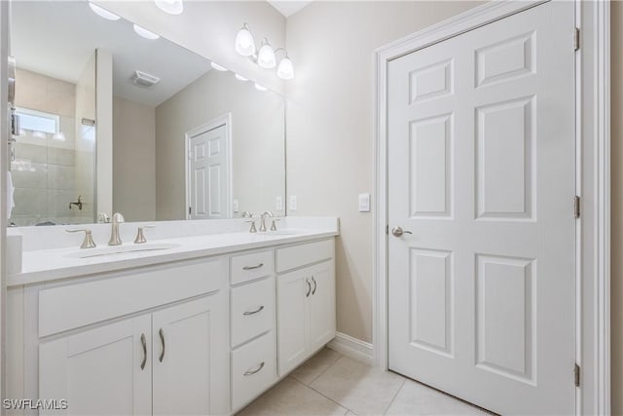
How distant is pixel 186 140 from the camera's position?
5.40ft

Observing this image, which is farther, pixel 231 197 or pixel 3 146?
pixel 231 197

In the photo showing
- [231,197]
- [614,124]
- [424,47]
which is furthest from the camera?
[231,197]

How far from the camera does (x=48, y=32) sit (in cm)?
117

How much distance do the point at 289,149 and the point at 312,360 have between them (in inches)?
61.6

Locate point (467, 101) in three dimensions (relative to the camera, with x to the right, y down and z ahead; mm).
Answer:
(803, -546, 1389)

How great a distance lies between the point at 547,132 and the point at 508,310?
0.83 meters

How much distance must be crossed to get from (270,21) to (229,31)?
1.46ft

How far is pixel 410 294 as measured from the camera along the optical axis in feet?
5.24

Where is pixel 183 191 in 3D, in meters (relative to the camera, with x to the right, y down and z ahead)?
(-0.77, -0.10, 1.62)

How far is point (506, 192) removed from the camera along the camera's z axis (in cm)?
130

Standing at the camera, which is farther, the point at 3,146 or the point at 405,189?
the point at 405,189

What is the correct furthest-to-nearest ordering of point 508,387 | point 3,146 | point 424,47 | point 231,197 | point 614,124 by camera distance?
1. point 231,197
2. point 424,47
3. point 508,387
4. point 614,124
5. point 3,146

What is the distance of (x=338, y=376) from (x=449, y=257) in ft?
3.16

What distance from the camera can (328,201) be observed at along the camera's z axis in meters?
1.96

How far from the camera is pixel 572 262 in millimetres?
1146

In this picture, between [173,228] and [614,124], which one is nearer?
[614,124]

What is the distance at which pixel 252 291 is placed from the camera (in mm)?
1303

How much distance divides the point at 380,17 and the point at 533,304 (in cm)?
181

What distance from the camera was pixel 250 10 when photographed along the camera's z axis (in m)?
1.95

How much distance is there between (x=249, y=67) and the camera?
6.47 ft

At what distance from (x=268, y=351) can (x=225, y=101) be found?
157 cm

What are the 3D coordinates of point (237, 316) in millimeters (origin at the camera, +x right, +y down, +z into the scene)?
(-339, 492, 1229)
